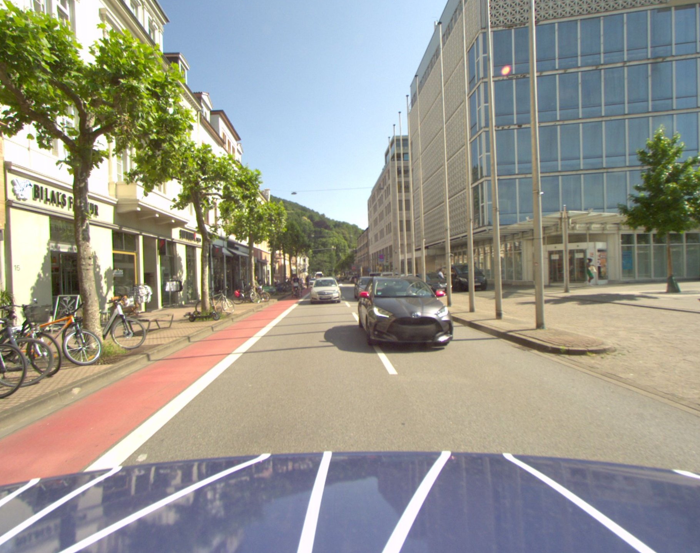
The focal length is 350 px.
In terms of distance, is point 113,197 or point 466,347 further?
point 113,197

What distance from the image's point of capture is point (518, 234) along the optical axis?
1085 inches

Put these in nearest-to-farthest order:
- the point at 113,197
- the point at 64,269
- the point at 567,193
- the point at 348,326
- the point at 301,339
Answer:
the point at 301,339, the point at 348,326, the point at 64,269, the point at 113,197, the point at 567,193

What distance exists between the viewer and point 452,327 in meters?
10.9

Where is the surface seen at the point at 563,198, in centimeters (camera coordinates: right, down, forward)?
(1741, -642, 3002)

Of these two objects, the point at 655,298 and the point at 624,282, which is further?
the point at 624,282

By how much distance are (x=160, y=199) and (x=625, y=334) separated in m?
18.9

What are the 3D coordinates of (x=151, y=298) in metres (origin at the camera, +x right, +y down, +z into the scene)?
(-10.72, 1.16, 18.14)

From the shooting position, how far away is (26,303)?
391 inches

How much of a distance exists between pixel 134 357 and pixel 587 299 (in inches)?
685

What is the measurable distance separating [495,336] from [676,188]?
12.0m

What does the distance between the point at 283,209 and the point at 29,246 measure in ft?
42.7

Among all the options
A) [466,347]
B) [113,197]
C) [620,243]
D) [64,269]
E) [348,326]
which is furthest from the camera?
[620,243]

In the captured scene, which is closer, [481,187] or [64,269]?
[64,269]

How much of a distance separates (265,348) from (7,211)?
8.65m

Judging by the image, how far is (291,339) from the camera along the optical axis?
365 inches

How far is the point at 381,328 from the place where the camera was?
7.53 metres

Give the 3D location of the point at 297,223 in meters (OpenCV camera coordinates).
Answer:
(-4.93, -4.80, 31.71)

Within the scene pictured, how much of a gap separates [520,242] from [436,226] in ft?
55.1

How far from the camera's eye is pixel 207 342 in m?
9.42

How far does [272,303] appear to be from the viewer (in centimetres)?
2197

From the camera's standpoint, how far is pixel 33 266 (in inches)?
403

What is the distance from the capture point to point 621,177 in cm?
2998
